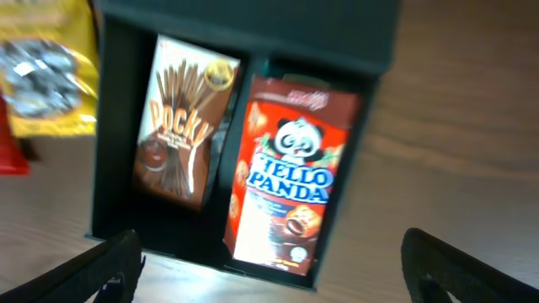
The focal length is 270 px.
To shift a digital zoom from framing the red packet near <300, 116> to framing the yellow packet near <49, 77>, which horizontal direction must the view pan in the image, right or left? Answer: Left.
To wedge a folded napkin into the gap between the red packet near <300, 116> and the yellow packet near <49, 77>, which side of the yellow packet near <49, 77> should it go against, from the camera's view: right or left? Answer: Right.
